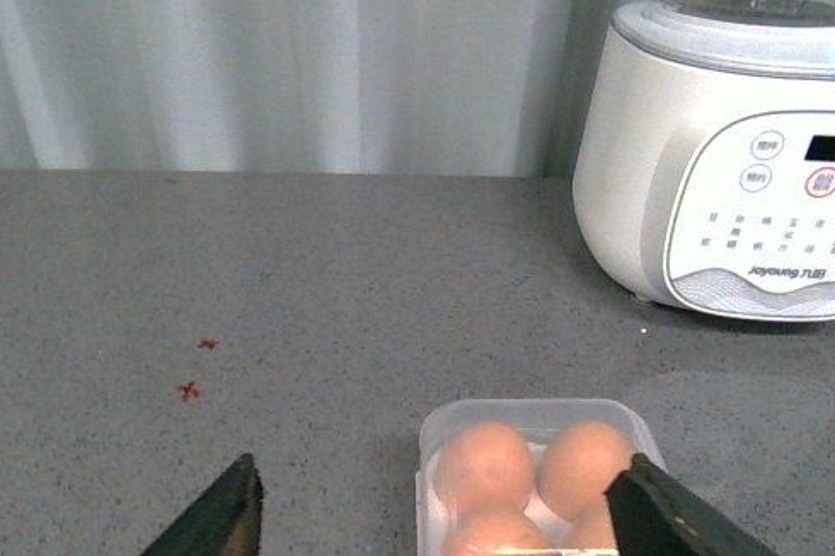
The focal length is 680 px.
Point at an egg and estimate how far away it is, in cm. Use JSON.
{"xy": [588, 454], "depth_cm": 28.1}
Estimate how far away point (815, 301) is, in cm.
42.2
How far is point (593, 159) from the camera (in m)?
0.482
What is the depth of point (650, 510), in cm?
8.9
